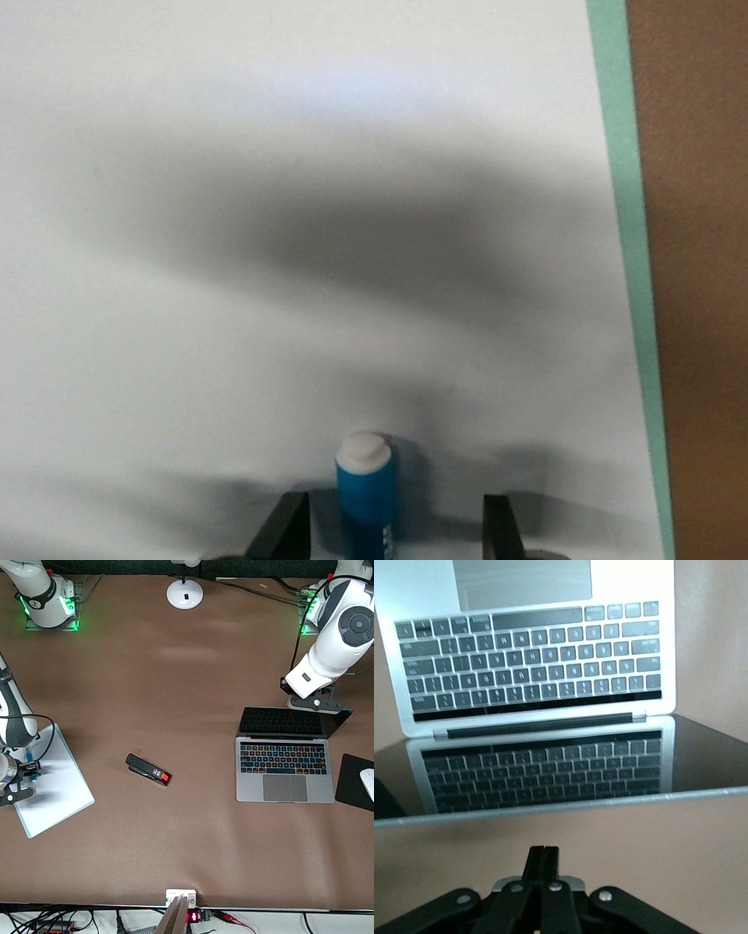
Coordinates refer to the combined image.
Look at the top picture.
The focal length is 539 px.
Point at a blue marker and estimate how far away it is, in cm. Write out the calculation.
Position in the image: (367, 541)
Edge pixels: (344, 546), (394, 545)
Size in the image = √((394 − 344)² + (546 − 545)²) = 50 px
True size ≈ 1.4 cm
Depth = focal length × true size ÷ size in the image = 539 × 1.4 ÷ 50 = 15.1 cm
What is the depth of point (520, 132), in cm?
13.2
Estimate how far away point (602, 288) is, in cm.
14.4
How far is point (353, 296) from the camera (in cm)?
14.3
